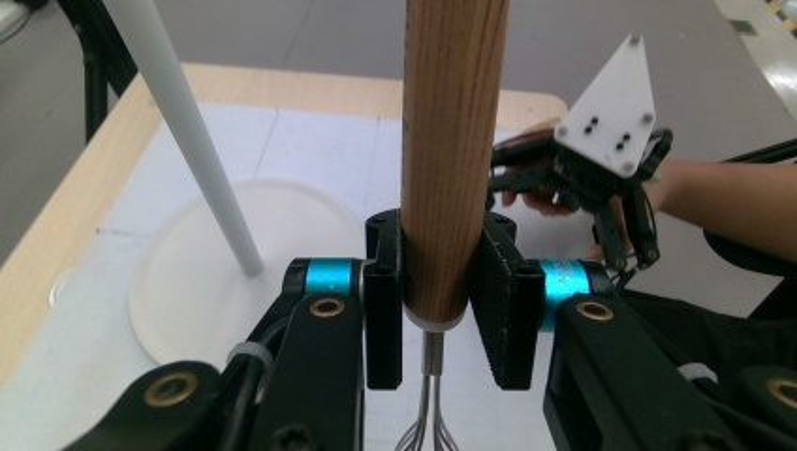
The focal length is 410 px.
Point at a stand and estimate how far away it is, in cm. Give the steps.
Pixel: (202, 273)
Endpoints: (139, 339), (320, 192)
Apparent size = sqrt((320 - 139)^2 + (339 - 192)^2) = 233 px
Physical size ≈ 20.0 cm
Distance from the camera = focal length * physical size / apparent size = 410 * 20.0 / 233 = 35.2 cm
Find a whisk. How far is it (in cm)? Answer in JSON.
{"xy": [452, 160], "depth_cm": 7.8}
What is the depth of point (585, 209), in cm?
31.6
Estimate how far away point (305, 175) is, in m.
0.44
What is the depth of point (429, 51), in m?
0.07
